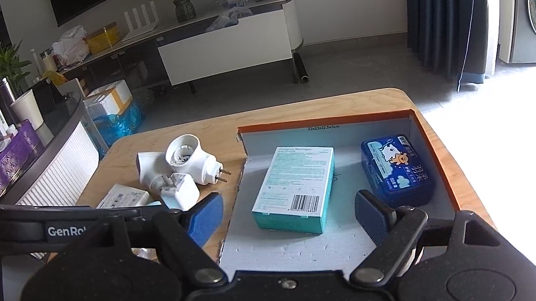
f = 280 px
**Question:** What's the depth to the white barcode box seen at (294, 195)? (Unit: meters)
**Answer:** I'd estimate 0.257 meters.

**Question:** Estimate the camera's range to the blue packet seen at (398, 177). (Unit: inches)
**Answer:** I'd say 9.7 inches.

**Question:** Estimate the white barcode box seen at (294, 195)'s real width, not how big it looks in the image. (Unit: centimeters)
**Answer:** Best guess: 6.8 centimeters.

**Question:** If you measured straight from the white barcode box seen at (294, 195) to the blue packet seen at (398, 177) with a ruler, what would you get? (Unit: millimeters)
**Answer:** ~102 millimeters

